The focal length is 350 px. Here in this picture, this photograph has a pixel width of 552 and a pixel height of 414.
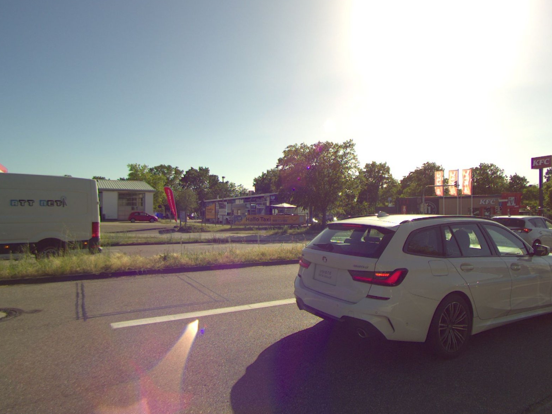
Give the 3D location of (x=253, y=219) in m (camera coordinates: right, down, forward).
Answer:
(-2.21, 1.24, 34.98)

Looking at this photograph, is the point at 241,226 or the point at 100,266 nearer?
the point at 100,266

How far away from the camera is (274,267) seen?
29.6 feet

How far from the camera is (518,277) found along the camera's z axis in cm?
427

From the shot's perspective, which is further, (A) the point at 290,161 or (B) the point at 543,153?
(B) the point at 543,153

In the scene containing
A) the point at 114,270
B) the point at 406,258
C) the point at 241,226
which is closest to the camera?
the point at 406,258

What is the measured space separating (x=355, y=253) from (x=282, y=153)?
100 ft

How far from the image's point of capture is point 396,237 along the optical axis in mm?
3585

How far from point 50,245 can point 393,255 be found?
961cm

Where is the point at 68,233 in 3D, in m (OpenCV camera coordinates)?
(-4.93, 0.60, 8.26)

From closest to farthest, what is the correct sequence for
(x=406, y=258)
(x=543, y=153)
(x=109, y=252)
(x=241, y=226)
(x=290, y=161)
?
(x=406, y=258) → (x=109, y=252) → (x=290, y=161) → (x=241, y=226) → (x=543, y=153)

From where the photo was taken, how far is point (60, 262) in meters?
7.45

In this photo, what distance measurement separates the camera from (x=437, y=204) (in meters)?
75.6

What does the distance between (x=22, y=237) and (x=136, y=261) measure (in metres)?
3.59

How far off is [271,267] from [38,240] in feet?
20.9

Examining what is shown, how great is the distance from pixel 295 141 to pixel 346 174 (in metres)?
5.84

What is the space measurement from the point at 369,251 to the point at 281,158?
28911 mm

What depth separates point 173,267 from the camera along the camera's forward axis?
842 centimetres

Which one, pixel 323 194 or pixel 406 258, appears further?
pixel 323 194

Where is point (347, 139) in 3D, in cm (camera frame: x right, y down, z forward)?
(675, -618, 3299)

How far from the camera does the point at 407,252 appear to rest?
11.6 feet

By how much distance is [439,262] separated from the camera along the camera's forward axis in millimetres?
3633

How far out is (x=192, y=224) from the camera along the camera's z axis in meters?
31.0
